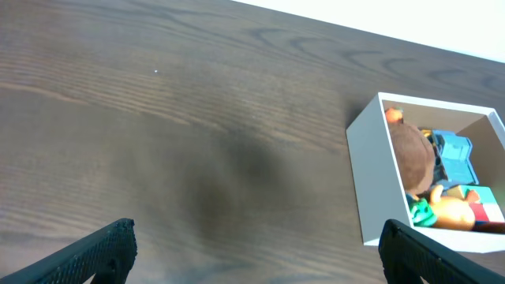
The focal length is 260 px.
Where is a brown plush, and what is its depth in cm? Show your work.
Location: (414, 153)
Endpoints: (406, 122), (423, 191)
Span in pixels = sqrt((423 - 406)**2 + (191 - 122)**2) = 71 px
Real span ~ 9.2 cm
Distance = focal length * real span / span in pixels = 260 * 9.2 / 71 = 33.7 cm
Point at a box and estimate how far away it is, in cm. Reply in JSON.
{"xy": [472, 121], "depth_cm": 38.7}
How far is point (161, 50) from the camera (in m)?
0.47
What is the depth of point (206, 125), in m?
0.40
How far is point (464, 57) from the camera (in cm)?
59.9
